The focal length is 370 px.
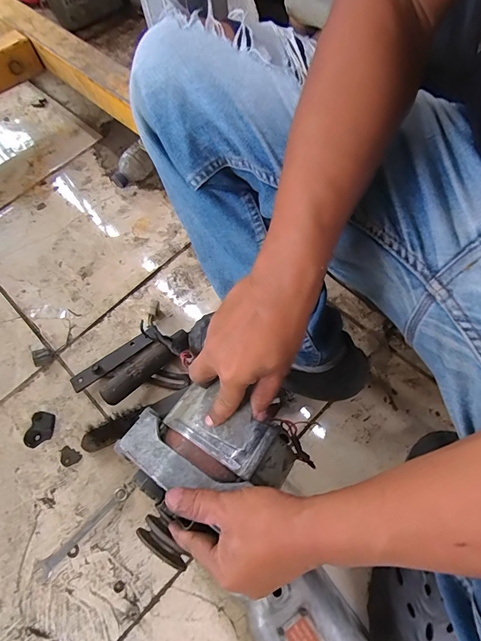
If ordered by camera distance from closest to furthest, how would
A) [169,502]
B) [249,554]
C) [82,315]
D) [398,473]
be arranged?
[398,473], [249,554], [169,502], [82,315]

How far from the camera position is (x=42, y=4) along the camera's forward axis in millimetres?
1158

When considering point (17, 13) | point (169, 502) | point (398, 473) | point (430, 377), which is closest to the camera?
point (398, 473)

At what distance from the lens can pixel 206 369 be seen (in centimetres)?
32.1

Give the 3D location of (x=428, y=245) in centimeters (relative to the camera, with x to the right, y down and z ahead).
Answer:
(15.6, -6.3, 30.7)

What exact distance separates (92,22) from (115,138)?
0.50m

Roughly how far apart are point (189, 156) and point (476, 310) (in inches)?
10.80

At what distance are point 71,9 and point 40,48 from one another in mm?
404

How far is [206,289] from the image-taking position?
0.70 m

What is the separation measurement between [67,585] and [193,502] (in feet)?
1.12

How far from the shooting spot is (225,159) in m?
0.35

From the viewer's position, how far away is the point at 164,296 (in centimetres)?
69.8

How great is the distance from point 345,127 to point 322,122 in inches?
0.63

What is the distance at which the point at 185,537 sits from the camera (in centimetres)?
32.0

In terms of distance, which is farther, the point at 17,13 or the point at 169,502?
the point at 17,13

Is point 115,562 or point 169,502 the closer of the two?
point 169,502

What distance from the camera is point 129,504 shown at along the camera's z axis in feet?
1.77

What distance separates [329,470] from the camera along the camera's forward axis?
545 mm

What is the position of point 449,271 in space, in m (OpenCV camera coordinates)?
(0.166, -0.039, 0.293)

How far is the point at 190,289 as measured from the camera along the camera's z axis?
0.70 metres

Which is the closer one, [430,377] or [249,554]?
[249,554]

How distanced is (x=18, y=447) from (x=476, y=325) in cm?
64.8

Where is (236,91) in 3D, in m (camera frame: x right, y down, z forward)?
(-0.003, -0.200, 0.323)
